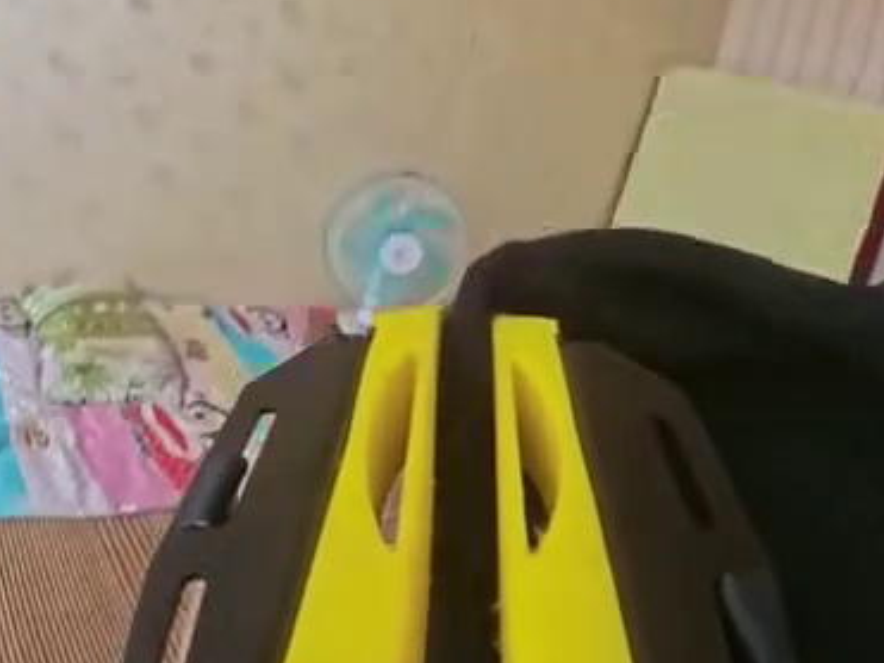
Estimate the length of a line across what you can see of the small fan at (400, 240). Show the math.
Real size ~ 41.5 cm
Edges: (328, 255), (464, 228)
Apparent size = sqrt((464 - 328)**2 + (255 - 228)**2) = 139 px
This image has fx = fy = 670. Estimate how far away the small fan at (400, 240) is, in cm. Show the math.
Depth = focal length * real size / apparent size = 670 * 41.5 / 139 = 200.0 cm
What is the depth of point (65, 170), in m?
1.58
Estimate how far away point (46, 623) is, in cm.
73.1
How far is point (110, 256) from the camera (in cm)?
174.8
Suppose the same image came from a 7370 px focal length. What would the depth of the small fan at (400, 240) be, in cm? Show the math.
Depth = focal length * real size / apparent size = 7370 * 41.5 / 139 = 2200.4 cm
